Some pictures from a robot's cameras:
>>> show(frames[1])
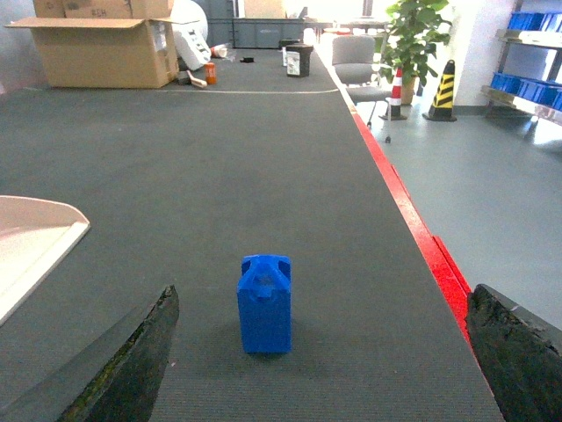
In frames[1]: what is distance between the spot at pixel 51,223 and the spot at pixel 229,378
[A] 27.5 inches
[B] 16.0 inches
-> [B]
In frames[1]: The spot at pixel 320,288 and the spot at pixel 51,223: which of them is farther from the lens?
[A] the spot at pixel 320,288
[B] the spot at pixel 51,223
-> [B]
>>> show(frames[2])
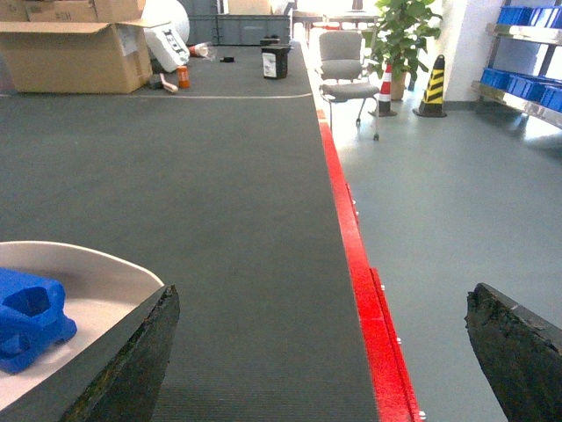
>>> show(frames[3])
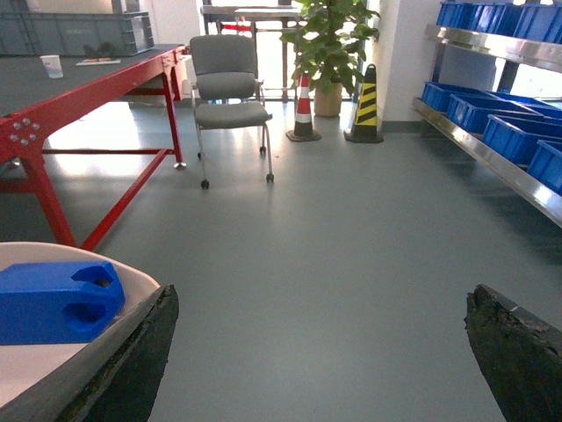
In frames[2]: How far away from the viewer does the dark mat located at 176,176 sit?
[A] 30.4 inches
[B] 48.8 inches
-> [A]
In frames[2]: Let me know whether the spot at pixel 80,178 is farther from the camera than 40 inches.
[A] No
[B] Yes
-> [A]
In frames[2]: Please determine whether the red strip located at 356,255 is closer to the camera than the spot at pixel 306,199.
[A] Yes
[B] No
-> [A]
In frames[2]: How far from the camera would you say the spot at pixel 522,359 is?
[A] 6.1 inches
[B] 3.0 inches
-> [B]
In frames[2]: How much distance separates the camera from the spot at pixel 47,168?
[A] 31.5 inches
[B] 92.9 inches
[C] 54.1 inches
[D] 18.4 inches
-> [A]
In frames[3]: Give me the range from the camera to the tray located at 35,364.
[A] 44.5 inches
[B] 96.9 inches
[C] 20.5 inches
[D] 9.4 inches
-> [D]
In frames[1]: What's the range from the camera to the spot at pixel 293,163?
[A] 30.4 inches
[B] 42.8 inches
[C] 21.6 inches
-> [A]
